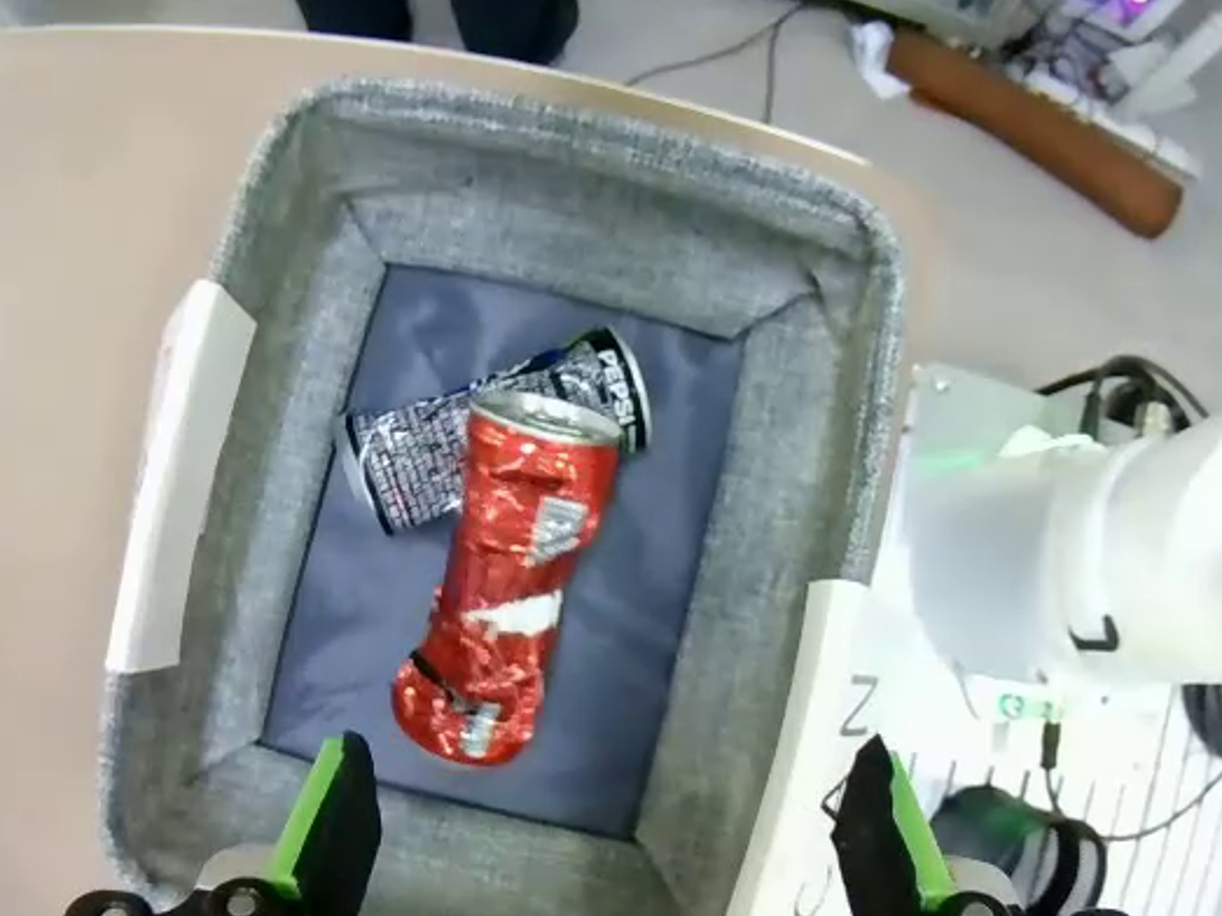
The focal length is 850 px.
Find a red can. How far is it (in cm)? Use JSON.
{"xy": [540, 454], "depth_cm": 26.5}
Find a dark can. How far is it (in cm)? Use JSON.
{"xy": [400, 454], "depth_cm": 31.1}
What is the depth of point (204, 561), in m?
0.286
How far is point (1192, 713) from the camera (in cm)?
48.7
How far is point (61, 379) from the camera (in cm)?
35.1
